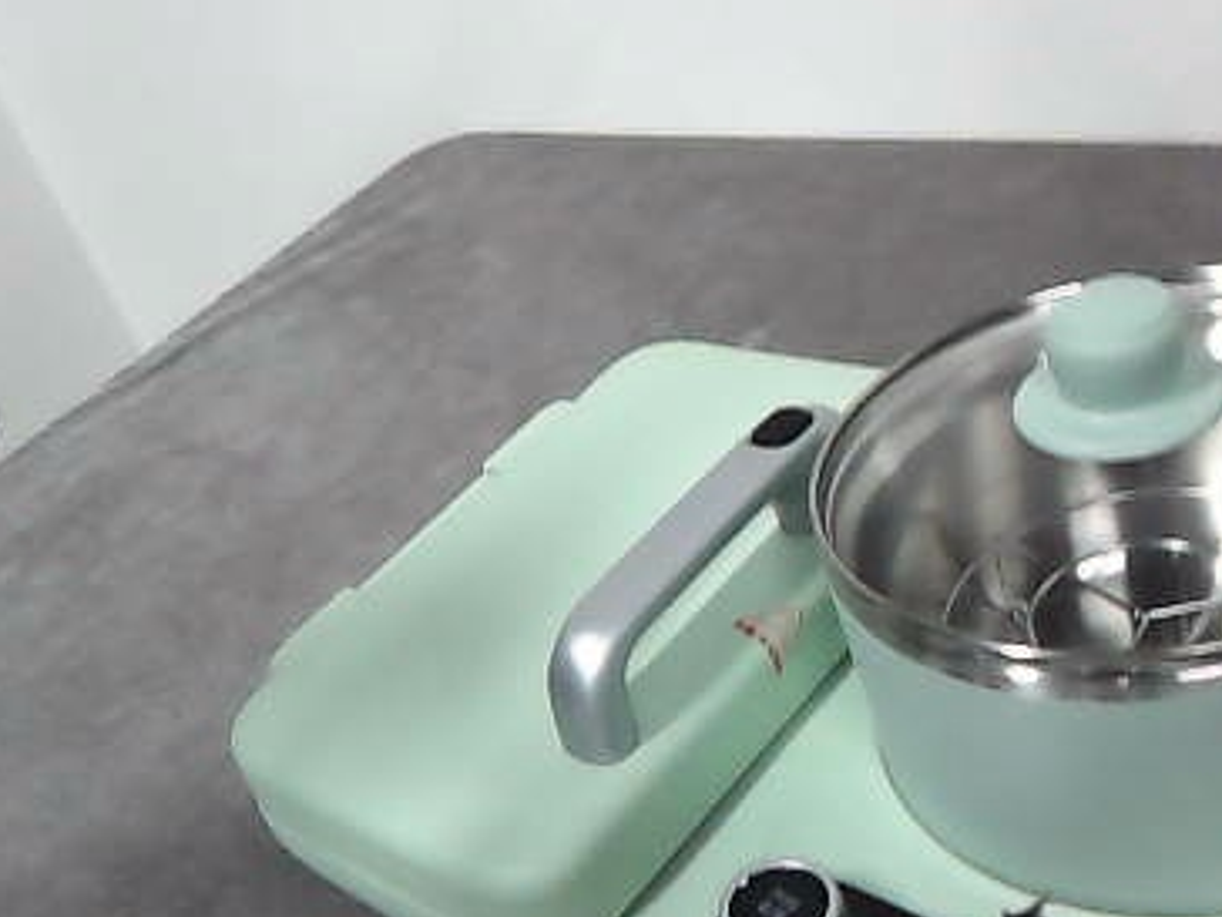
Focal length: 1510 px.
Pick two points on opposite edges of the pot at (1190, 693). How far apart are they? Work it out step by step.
Actual size ~ 16.2 cm
Edges: (984, 316), (1080, 903)
Apparent size = sqrt((1080 - 984)**2 + (903 - 316)**2) = 595 px
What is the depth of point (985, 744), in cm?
37.0
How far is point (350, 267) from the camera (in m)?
1.010
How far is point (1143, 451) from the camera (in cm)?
35.8
